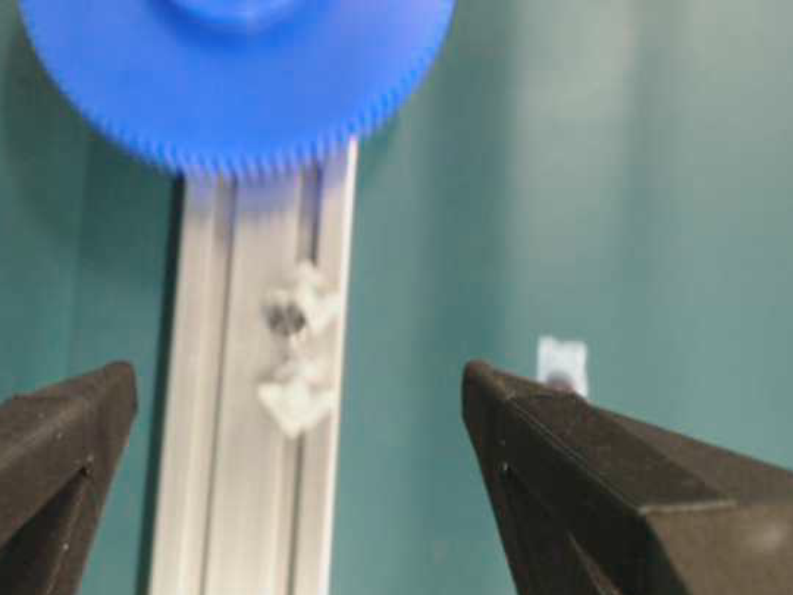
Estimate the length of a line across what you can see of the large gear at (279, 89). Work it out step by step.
Real size ~ 12.3 cm
Opposite edges: (60, 89), (413, 89)
Size in pixels = 413 - 60 = 353 px
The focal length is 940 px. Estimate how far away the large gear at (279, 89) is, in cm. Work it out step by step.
Distance = focal length * real size / size in pixels = 940 * 12.3 / 353 = 32.8 cm
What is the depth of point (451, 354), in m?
0.36
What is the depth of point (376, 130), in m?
0.37
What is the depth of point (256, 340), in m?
0.34
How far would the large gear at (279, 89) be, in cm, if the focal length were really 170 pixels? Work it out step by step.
Distance = focal length * real size / size in pixels = 170 * 12.3 / 353 = 5.9 cm
